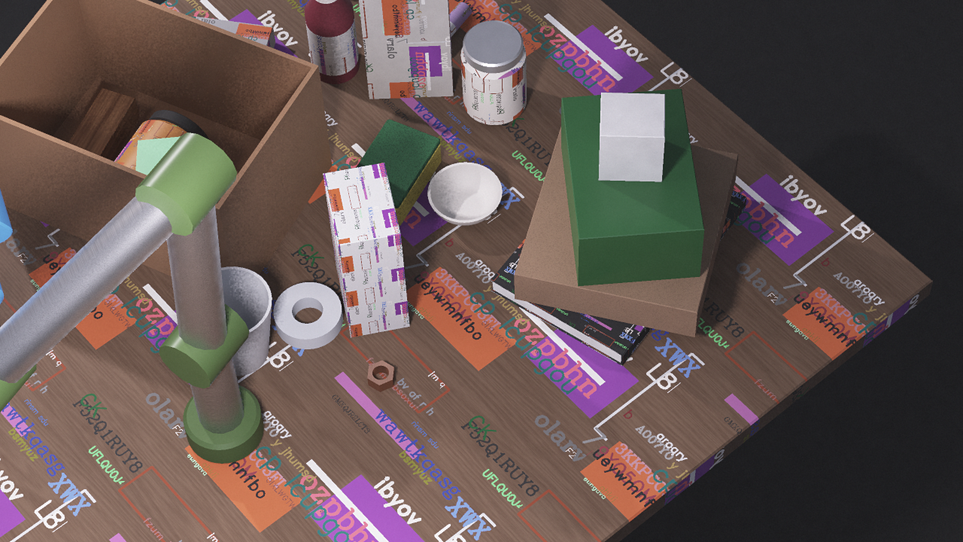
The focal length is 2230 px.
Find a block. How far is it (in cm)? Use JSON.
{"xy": [107, 124], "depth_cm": 240.9}
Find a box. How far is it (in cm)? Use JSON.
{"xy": [367, 249], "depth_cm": 217.1}
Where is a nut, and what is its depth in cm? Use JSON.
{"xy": [378, 369], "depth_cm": 226.3}
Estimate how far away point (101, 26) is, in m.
2.408
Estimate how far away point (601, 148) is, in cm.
216.8
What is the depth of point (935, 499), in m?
2.859
